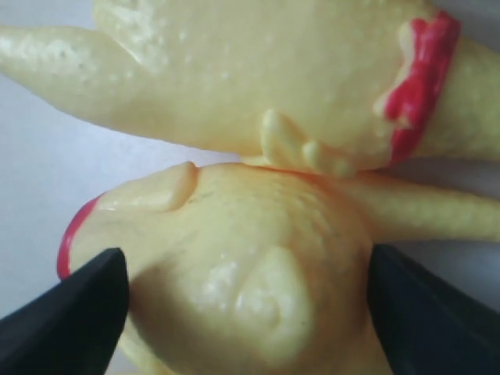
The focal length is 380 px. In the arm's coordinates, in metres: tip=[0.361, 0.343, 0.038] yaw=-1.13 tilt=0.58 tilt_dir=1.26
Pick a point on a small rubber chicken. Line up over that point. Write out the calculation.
Small rubber chicken: pixel (332, 87)
Spot straight below the gripper: (246, 273)
Gap right in the image ≈ 0.027 m
Gap up in the image ≈ 0.056 m
Image right, in the arm's axes = (cos(yaw), sin(yaw)) = (cos(-1.13), sin(-1.13)) = (0.427, -0.904)
Image up, in the arm's axes = (-sin(yaw), cos(yaw)) = (0.904, 0.427)
Move = gap right · image right + gap up · image up = 0.027 · (0.427, -0.904) + 0.056 · (0.904, 0.427) = (0.062, 0.000) m
Goal = tip + move = (0.361, 0.343) + (0.062, 0.000) = (0.423, 0.343) m
Distance to move = √(0.062² + 0.000²) = 0.062 m
Lined up before the move (within 0.02 m)? 0.062 ≥ 0.02, so no
